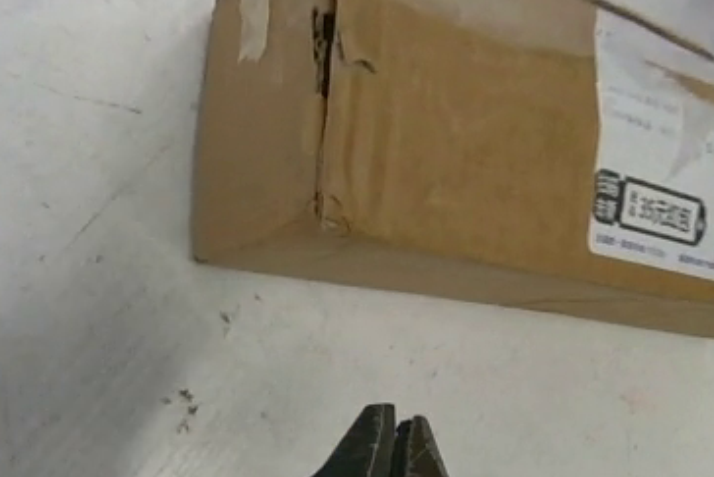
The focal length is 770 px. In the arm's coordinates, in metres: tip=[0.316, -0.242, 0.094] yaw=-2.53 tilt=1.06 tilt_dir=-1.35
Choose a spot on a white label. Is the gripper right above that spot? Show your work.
White label: at (685, 175)
Going straight down, the gripper lands at: (244, 413)
Error right in the image ≈ 0.091 m
Error up in the image ≈ 0.066 m
Image right, in the arm's axes = (cos(yaw), sin(yaw)) = (cos(-2.53), sin(-2.53)) = (-0.819, -0.574)
Image up, in the arm's axes = (-sin(yaw), cos(yaw)) = (0.574, -0.819)
Move = error right · image right + error up · image up = 0.091 · (-0.819, -0.574) + 0.066 · (0.574, -0.819) = (-0.037, -0.106) m
New position = tip + move = (0.316, -0.242) + (-0.037, -0.106) = (0.279, -0.348) m
Distance to move = √((-0.037)² + (-0.106)²) = 0.112 m
Lined up (within 0.02 m)? 0.112 ≥ 0.02, so no
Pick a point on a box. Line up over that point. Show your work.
Box: at (432, 118)
Going straight down, the gripper lands at: (244, 413)
Error right in the image ≈ 0.010 m
Error up in the image ≈ 0.065 m
Image right, in the arm's axes = (cos(yaw), sin(yaw)) = (cos(-2.53), sin(-2.53)) = (-0.819, -0.574)
Image up, in the arm's axes = (-sin(yaw), cos(yaw)) = (0.574, -0.819)
Move = error right · image right + error up · image up = 0.010 · (-0.819, -0.574) + 0.065 · (0.574, -0.819) = (0.029, -0.059) m
New position = tip + move = (0.316, -0.242) + (0.029, -0.059) = (0.345, -0.301) m
Distance to move = √(0.029² + (-0.059)²) = 0.066 m
Already lined up (within 0.02 m)? 0.066 ≥ 0.02, so no
